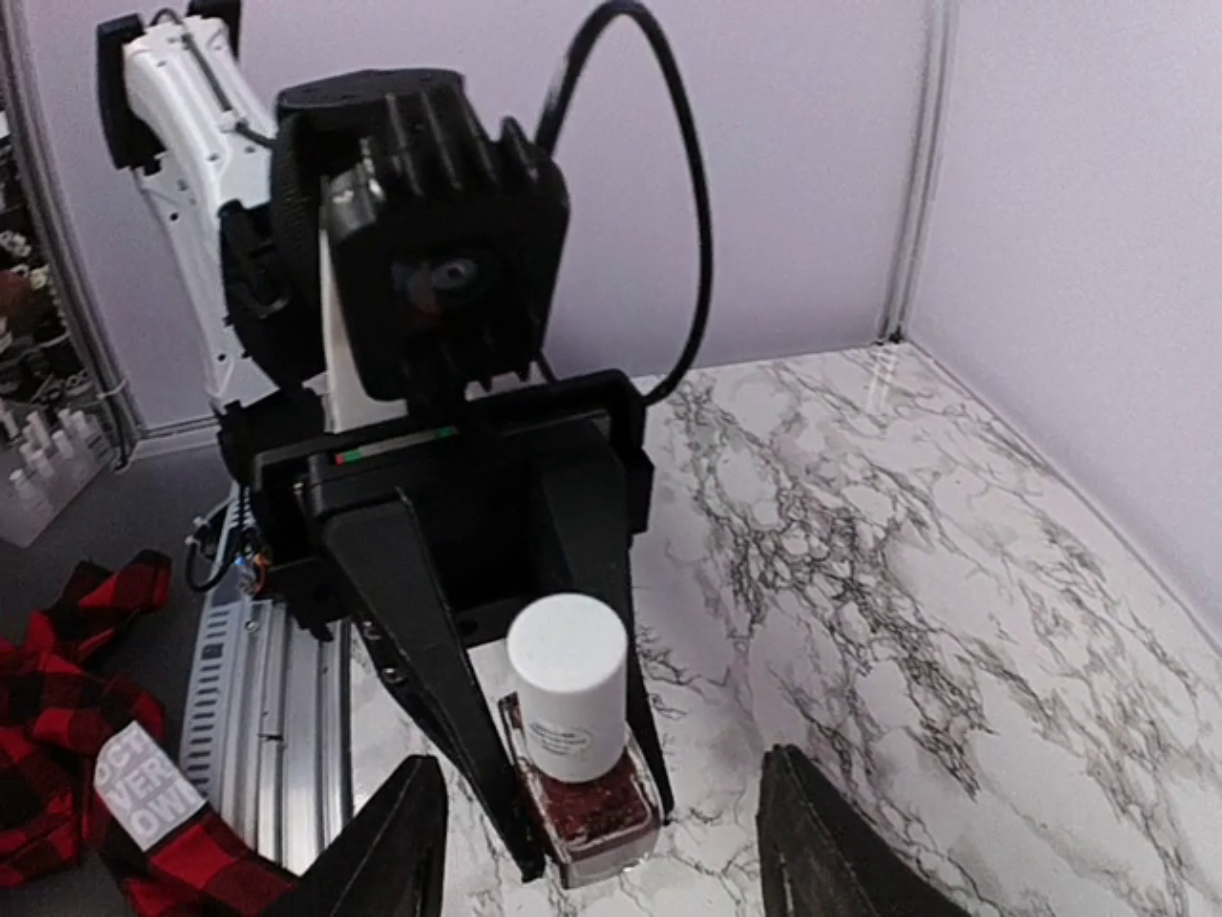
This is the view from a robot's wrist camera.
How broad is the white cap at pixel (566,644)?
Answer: 0.5 in
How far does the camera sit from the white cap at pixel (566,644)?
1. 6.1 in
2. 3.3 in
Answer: 2
